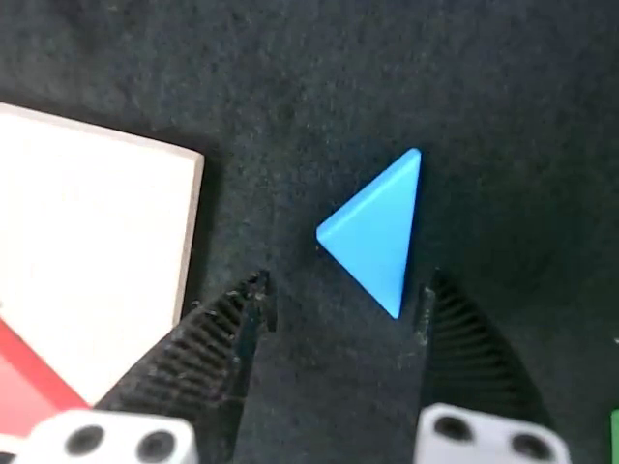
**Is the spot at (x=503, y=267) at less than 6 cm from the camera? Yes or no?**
No

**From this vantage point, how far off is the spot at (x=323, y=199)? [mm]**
124 mm

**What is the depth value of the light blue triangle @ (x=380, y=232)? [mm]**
121 mm

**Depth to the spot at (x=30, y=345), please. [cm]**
14.1 cm

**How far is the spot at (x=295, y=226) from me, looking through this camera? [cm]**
12.7 cm

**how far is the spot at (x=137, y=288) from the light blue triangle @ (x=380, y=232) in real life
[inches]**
2.9 in

